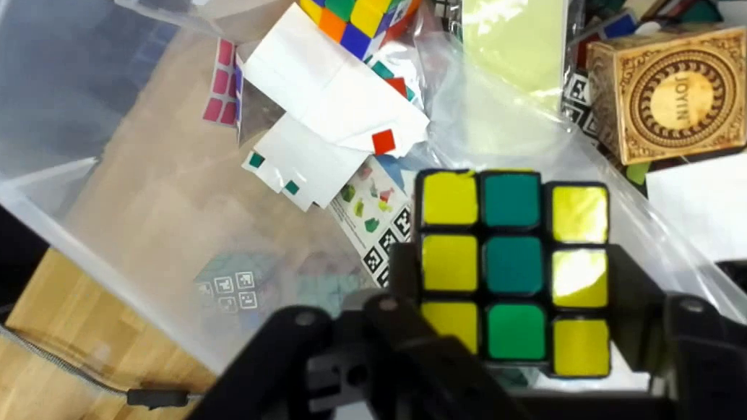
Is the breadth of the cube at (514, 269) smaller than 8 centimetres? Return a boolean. true
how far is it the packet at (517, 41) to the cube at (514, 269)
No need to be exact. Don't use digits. twenty centimetres
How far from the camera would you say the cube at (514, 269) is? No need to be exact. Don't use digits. fourteen centimetres
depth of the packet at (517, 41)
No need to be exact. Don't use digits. thirty-one centimetres
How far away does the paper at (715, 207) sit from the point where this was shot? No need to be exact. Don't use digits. twenty-seven centimetres
